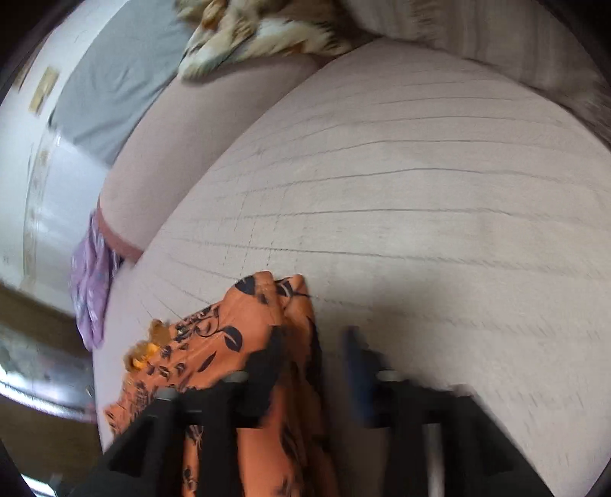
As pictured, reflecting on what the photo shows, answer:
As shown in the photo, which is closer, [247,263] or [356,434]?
[356,434]

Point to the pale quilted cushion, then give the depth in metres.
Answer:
[420, 190], 0.155 metres

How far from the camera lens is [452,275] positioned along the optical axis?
123mm

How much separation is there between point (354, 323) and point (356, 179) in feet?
0.402

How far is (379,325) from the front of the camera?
139 millimetres

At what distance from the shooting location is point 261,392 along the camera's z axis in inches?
3.06

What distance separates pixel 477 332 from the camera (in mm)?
103

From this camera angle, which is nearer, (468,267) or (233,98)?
(468,267)

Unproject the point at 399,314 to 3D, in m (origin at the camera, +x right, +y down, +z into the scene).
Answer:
(0.055, 0.029, 0.134)

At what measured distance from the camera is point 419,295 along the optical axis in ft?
0.429

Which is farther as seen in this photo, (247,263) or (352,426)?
(247,263)

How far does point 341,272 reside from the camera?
0.169 metres

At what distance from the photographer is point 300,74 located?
1.205ft

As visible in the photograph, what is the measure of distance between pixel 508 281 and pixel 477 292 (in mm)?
22

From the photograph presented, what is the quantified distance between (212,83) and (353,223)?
0.447 meters

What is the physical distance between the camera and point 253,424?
69 millimetres

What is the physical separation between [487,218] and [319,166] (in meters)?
0.173

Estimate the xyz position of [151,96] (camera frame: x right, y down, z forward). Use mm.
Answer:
(-395, -428, 379)
